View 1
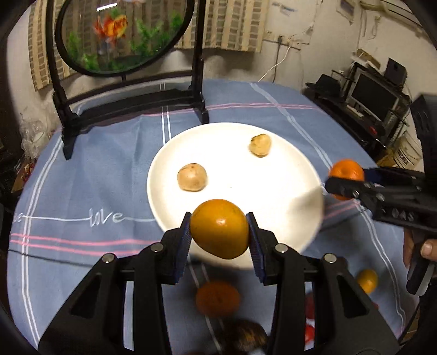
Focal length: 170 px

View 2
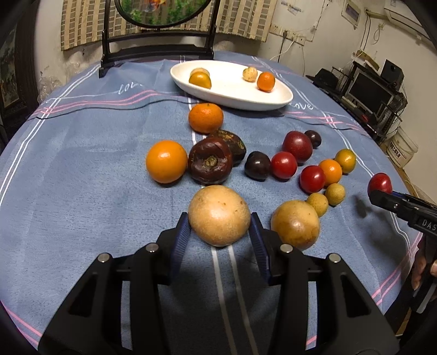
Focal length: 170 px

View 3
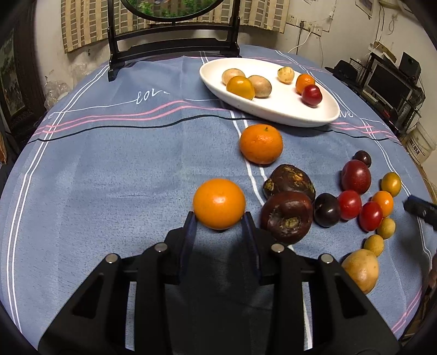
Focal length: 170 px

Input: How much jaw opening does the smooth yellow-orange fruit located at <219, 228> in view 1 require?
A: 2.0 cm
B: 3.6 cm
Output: B
